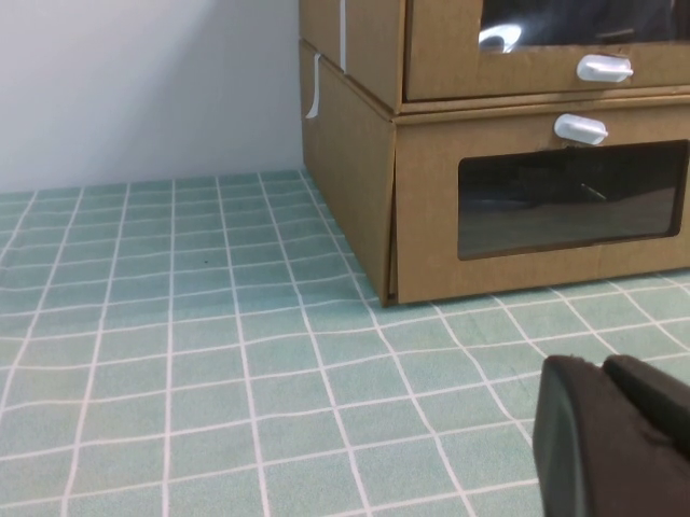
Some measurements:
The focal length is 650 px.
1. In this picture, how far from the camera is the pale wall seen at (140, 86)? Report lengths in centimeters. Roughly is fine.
Maybe 67 cm.
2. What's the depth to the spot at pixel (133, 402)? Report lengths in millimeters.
The depth is 381 mm.
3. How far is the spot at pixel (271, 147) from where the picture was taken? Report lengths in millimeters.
732 mm from the camera.
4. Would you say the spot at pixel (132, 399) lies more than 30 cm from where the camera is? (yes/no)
yes
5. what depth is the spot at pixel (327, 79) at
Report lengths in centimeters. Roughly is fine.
Looks like 57 cm.
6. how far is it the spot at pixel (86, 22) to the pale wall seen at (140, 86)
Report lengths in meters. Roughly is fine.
Close to 0.08 m.
